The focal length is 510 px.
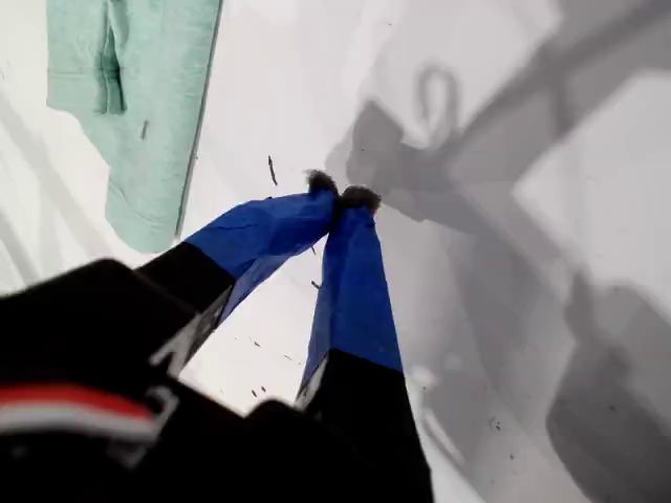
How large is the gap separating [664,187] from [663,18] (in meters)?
0.036

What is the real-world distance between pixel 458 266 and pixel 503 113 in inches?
1.87

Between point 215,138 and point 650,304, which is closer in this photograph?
point 650,304

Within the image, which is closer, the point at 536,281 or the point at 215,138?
the point at 536,281

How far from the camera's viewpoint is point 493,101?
0.134m

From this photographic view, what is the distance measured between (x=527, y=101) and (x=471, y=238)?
4.1 centimetres

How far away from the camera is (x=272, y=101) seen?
186mm

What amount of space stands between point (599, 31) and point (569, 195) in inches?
1.48

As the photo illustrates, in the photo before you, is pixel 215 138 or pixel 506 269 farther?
pixel 215 138

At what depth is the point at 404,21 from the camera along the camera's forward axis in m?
0.142

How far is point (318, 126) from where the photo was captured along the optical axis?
17.5 centimetres

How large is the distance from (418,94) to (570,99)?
0.041 meters

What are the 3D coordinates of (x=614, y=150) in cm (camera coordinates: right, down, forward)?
(6.5, -2.3, 12.0)

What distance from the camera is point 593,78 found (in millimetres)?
118

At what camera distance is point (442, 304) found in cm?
16.7

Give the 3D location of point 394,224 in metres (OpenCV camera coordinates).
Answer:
(0.021, -0.009, 0.169)

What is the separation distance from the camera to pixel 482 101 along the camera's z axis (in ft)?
0.446

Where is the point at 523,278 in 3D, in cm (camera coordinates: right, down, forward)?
(5.4, 0.7, 14.5)

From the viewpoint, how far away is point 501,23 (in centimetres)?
12.7

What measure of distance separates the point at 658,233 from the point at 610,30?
0.047m

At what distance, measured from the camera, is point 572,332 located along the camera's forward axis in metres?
0.141
